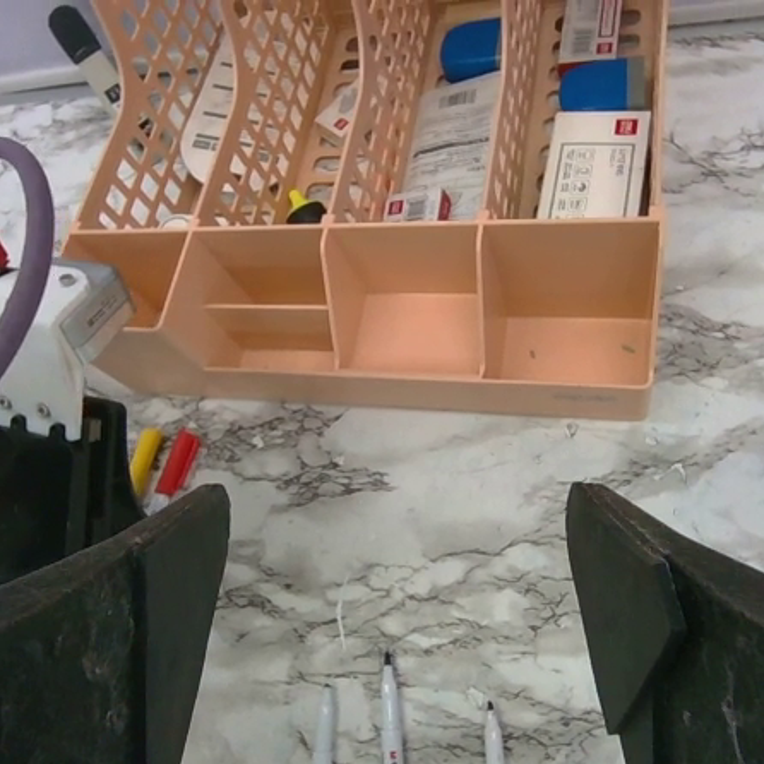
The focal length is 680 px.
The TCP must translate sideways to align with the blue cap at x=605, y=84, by twelve centimetres to the right.
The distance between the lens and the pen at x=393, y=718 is thirty-two centimetres.
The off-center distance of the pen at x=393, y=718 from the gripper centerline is one centimetre to the left.
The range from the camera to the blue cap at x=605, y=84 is forty-two centimetres.
